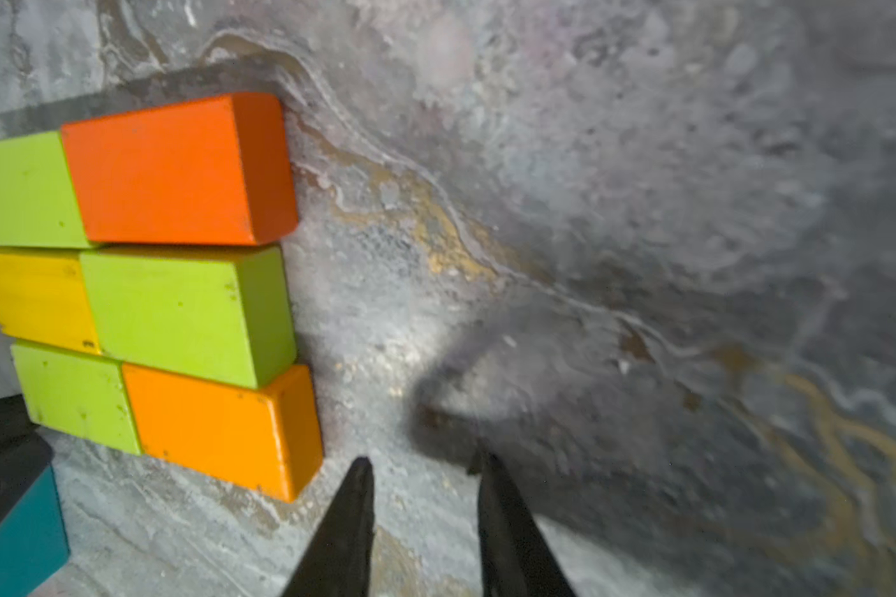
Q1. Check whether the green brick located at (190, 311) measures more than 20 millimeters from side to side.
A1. Yes

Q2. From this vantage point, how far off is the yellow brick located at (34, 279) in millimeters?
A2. 127 millimeters from the camera.

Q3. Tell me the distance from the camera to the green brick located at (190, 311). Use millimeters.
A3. That's 101 millimeters.

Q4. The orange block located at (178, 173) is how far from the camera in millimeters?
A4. Around 92 millimeters.

